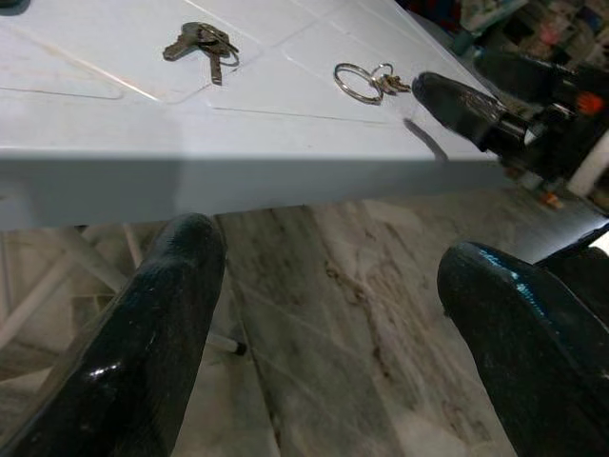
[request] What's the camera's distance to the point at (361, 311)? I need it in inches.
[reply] That's 44.9 inches.
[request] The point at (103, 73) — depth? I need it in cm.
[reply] I'd estimate 17.7 centimetres.
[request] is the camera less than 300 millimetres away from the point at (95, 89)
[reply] yep
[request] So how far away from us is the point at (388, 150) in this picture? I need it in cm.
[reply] About 24.4 centimetres.
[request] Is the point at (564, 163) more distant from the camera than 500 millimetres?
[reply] nope
